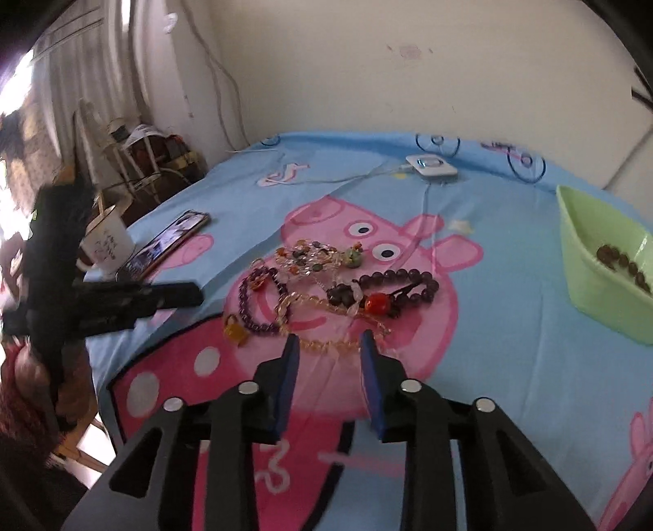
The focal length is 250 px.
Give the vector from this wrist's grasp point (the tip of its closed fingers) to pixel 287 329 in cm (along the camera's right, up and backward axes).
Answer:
(-3.0, 0.2, -4.3)

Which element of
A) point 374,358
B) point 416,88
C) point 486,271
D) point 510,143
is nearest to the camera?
point 374,358

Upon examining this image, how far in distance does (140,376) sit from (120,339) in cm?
6.9

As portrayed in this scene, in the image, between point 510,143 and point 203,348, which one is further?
point 510,143

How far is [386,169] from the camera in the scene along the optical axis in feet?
1.187

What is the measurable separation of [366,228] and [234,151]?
64.4cm

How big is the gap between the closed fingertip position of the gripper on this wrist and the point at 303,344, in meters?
0.037

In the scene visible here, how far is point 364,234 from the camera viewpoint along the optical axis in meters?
0.241

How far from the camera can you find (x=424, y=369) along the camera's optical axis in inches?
5.25

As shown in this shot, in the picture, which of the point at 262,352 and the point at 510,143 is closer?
the point at 262,352

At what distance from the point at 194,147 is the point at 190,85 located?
0.205 m

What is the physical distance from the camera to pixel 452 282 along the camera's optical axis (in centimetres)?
17.7

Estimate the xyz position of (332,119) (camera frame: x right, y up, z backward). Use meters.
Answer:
(0.010, 0.361, -0.482)

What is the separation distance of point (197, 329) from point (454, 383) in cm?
19.3

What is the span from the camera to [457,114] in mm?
321

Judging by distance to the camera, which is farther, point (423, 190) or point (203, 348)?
point (423, 190)

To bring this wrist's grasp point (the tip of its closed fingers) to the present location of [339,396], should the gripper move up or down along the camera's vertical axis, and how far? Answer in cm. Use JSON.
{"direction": "down", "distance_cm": 2.9}

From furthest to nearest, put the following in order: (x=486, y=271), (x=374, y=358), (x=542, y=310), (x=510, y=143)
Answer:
(x=510, y=143)
(x=486, y=271)
(x=542, y=310)
(x=374, y=358)

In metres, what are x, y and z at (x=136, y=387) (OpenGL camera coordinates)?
(-0.161, -0.090, -0.150)

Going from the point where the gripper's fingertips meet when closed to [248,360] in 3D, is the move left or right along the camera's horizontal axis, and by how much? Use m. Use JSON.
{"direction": "left", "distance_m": 0.056}

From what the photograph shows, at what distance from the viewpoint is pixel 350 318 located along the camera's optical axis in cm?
17.1

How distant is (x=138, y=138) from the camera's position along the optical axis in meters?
0.525

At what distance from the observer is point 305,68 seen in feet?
1.365

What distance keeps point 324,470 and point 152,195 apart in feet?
2.560

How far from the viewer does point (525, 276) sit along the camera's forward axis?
165 mm

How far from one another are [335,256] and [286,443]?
0.513 ft

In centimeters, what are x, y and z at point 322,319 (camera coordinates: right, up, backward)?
(-0.4, -2.8, -17.4)
